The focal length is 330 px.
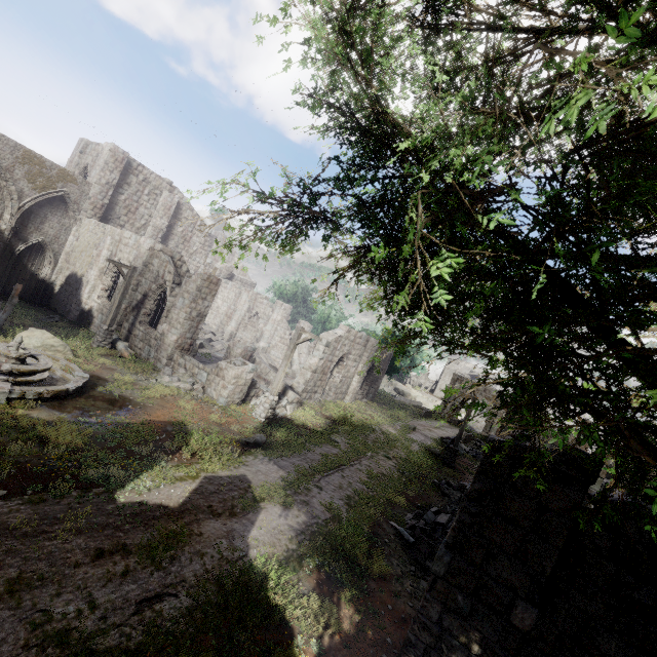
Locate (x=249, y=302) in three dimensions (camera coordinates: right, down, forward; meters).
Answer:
(-8.37, -2.79, 35.03)

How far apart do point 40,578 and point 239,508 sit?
4100 millimetres

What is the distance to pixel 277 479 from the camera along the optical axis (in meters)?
10.5

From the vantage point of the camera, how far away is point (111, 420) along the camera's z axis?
10305 millimetres

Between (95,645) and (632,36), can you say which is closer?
(632,36)

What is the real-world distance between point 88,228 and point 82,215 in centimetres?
157

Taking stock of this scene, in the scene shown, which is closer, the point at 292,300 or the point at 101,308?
the point at 101,308

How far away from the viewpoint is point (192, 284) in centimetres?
1773

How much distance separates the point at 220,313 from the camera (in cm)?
3666

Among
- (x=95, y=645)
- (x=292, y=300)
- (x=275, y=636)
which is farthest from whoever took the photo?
(x=292, y=300)

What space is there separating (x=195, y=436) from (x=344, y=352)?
14.4 m

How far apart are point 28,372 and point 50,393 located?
3.49ft

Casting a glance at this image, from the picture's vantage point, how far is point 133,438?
9.69 m

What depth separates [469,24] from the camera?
366cm

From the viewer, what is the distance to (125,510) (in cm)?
697

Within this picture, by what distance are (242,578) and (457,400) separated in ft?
131

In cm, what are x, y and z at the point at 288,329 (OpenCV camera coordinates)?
(-386, 5, 3209)

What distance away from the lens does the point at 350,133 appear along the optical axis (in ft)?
11.7

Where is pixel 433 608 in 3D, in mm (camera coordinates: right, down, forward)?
(1679, 4464, 5242)

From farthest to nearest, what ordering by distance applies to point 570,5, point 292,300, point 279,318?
point 292,300
point 279,318
point 570,5

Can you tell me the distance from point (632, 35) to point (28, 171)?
30.5 metres

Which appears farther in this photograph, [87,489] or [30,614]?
[87,489]

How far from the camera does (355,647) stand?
6070 mm
